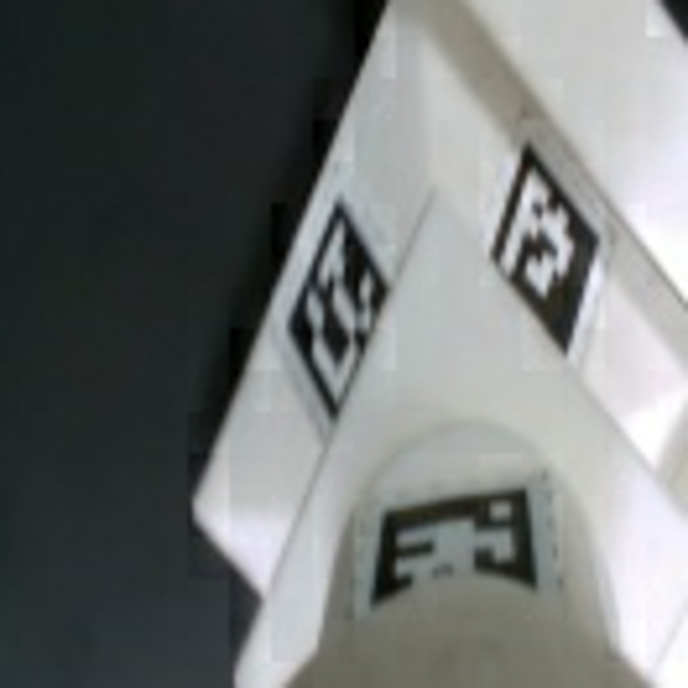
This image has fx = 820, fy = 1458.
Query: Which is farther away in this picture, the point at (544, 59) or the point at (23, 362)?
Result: the point at (23, 362)
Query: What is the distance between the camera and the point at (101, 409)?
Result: 7.7 inches
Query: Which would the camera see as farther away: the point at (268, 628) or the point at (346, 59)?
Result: the point at (346, 59)
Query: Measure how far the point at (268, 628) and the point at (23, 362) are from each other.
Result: 3.5 inches
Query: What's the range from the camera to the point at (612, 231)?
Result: 6.7 inches
